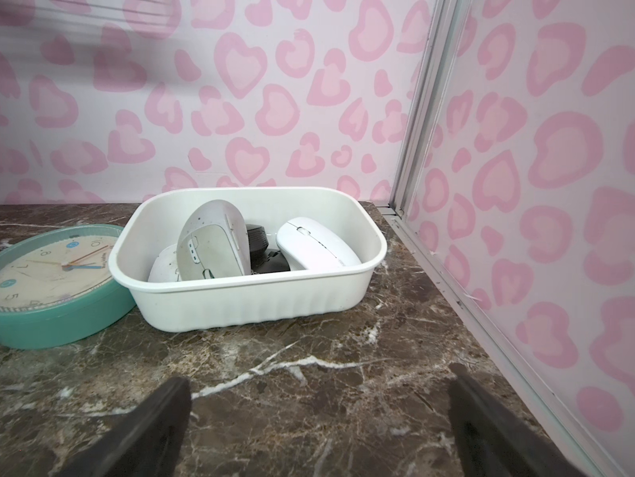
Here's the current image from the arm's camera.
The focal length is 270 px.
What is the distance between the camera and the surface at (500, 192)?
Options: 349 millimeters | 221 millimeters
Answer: 349 millimeters
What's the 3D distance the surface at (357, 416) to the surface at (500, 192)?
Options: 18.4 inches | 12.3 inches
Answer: 12.3 inches
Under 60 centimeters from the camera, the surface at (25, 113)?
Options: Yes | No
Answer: Yes
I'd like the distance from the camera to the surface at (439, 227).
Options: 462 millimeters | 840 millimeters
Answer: 462 millimeters
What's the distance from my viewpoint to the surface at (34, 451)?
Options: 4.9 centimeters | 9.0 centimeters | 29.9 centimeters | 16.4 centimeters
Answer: 16.4 centimeters
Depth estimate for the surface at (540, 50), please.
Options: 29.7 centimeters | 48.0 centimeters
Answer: 29.7 centimeters
